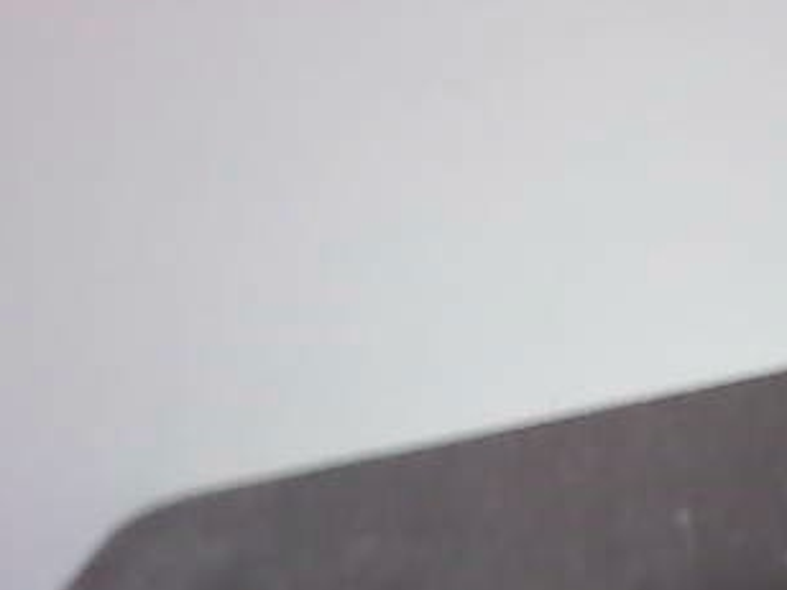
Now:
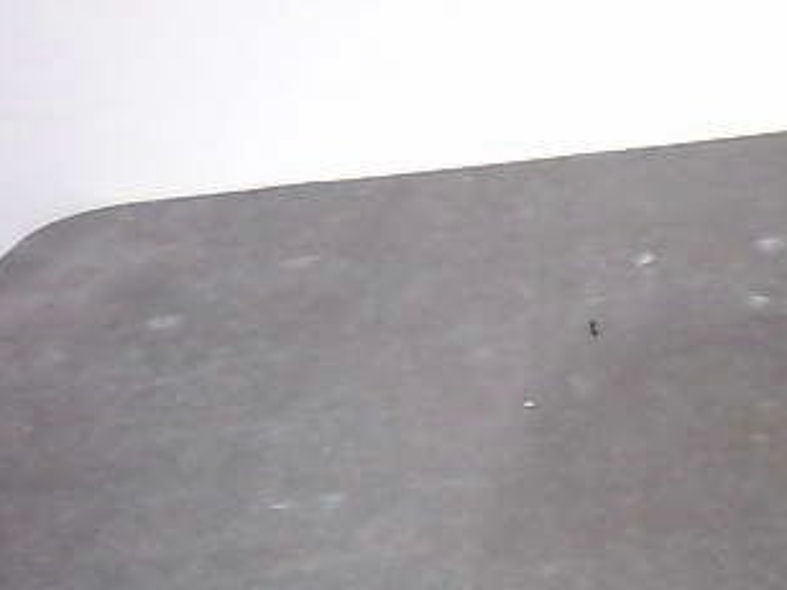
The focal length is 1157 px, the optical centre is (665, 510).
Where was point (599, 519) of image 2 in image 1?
out of view
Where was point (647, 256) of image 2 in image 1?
[686, 514]
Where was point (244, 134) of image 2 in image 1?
[304, 417]
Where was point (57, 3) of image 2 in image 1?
[132, 322]
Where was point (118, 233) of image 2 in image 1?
[194, 522]
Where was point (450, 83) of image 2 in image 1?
[490, 353]
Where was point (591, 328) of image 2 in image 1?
out of view
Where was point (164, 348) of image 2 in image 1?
out of view
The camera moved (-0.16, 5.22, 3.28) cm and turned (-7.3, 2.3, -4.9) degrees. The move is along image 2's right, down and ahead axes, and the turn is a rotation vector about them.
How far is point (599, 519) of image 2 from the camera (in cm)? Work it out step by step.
Match in image 1: out of view, so can't triangulate
Depth by eye ~ 38.7 cm
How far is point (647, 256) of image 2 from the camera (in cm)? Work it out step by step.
Match in image 1: (686, 514)
Lens distortion: small
With the camera's turn undone = (686, 514) rotated by (7.3, -2.3, 4.9) degrees = (645, 366)
Disparity in y = 366 - 256 = 110 px
Pixels from centre = 366 - 510 = -144 px
Depth = (focal length * move down - pixels from centre * move ahead) / disparity = (1157 * 5.22 - (-144) * 3.28) / 110 = (6039.54 - (-472.32)) / 110 = 6511.86 / 110 = 59.2 cm
